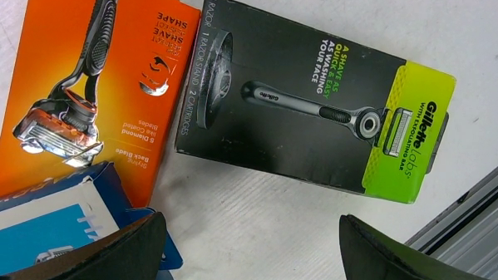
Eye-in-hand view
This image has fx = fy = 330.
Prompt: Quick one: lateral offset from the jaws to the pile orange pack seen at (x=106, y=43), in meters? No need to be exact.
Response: Roughly 0.10 meters left.

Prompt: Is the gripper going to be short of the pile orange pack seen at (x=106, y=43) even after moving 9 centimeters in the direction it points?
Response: yes

